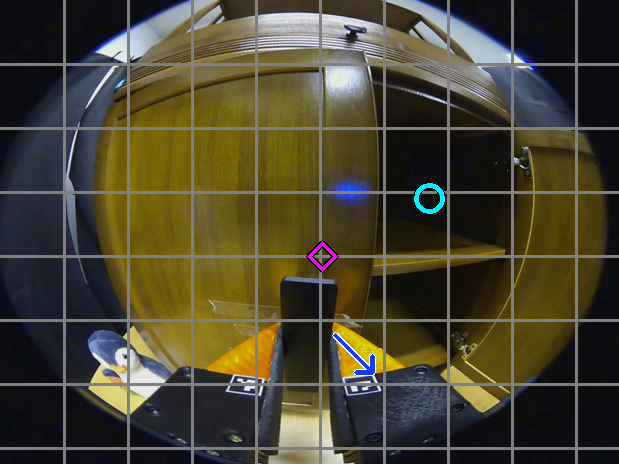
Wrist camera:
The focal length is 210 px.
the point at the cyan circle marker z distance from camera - 40 centimeters
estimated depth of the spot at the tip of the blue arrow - 7 centimeters
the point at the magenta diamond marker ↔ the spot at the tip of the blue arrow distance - 8 centimeters
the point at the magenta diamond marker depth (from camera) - 13 centimeters
